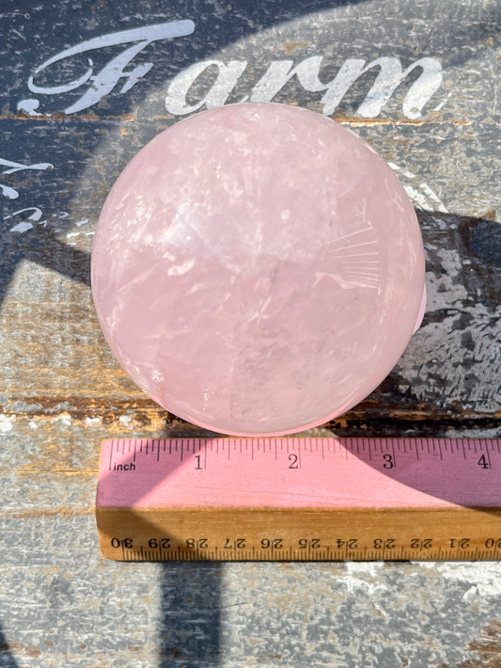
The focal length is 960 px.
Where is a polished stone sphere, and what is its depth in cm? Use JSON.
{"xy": [258, 270], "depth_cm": 24.0}
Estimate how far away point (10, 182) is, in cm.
34.4
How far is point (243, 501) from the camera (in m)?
0.301
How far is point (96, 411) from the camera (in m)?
0.322
